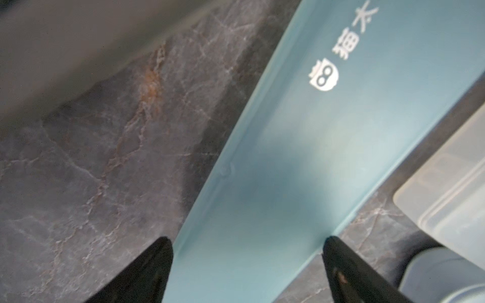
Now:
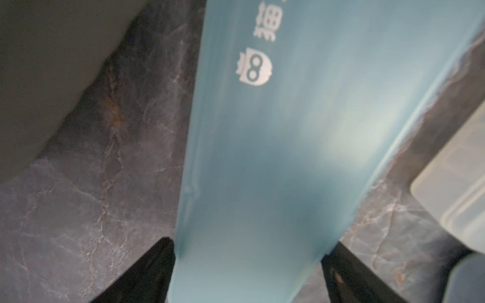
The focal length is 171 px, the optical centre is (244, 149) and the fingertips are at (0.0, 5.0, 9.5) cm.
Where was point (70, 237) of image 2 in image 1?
[39, 220]
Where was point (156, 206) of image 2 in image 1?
[168, 193]
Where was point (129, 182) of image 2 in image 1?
[144, 163]
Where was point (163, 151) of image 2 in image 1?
[193, 136]
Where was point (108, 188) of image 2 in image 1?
[115, 166]
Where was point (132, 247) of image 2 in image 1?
[122, 236]
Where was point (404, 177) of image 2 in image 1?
[390, 188]
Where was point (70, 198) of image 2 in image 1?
[58, 173]
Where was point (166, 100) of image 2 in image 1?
[213, 87]
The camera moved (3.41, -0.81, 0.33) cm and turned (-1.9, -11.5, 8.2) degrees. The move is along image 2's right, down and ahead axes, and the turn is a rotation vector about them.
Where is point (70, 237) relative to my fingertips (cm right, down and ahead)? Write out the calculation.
Match in image 1: (39, 220)
Lens distortion: small
Corrected for the turn = (39, 220) rotated by (1.9, 11.5, -8.2) degrees = (118, 223)
Shift in x = 118 - 70 = 48 px
Pixels from centre = 118 - 244 = -126 px
Depth = (focal length · move right - pixels from centre · move ahead) / shift = (171 · 3.41 - (-126) · 0.33) / 48 = (583.11 - (-41.58)) / 48 = 624.69 / 48 = 13.0 cm
Right of the camera ≈ -13.3 cm
Down from the camera ≈ 6.3 cm
Offset = (right, down, depth) - fingertips = (-13.3, 6.3, 13.0) - (0.0, 5.0, 9.5) = (-13.3, 1.3, 3.5) cm
Between the fingers? no
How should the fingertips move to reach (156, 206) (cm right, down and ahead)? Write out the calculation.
Match in image 1: (168, 193)
Lens distortion: small
Corrected for the turn = (168, 193) rotated by (1.9, 11.5, -8.2) degrees = (213, 192)
Shift in x = 213 - 156 = 57 px
Pixels from centre = 213 - 244 = -31 px
Depth = (focal length · move right - pixels from centre · move ahead) / shift = (171 · 3.41 - (-31) · 0.33) / 57 = (583.11 - (-10.23)) / 57 = 593.34 / 57 = 10.4 cm
Right of the camera ≈ -5.3 cm
Down from the camera ≈ 3.3 cm
Offset = (right, down, depth) - fingertips = (-5.3, 3.3, 10.4) - (0.0, 5.0, 9.5) = (-5.3, -1.7, 0.9) cm
Between the fingers? no
